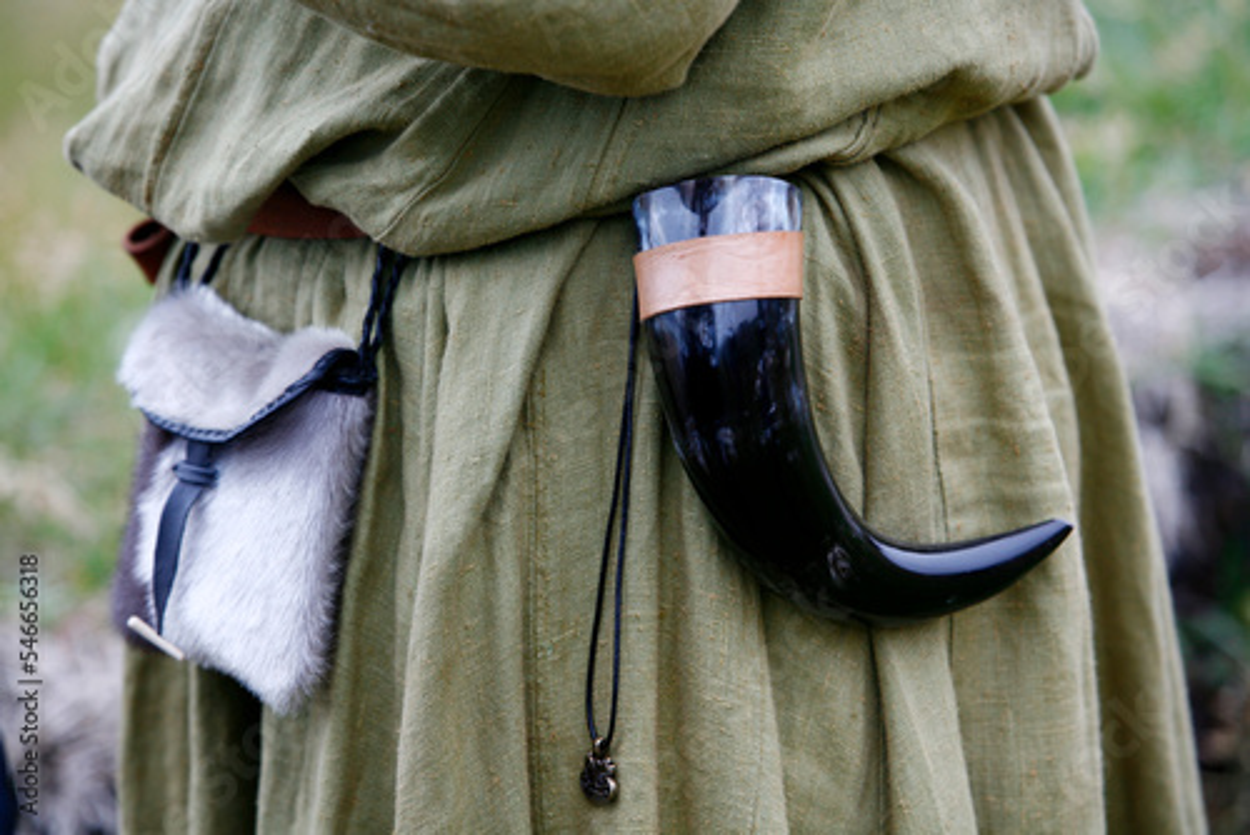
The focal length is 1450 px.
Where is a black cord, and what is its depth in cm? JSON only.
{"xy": [598, 746], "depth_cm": 62.8}
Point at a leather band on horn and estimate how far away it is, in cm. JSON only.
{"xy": [718, 271], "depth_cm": 60.1}
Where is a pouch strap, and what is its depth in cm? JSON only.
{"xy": [176, 521], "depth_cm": 69.3}
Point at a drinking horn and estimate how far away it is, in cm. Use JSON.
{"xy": [768, 413], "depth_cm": 60.5}
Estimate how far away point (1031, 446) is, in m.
0.669
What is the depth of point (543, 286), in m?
0.629
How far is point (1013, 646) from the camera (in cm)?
68.1
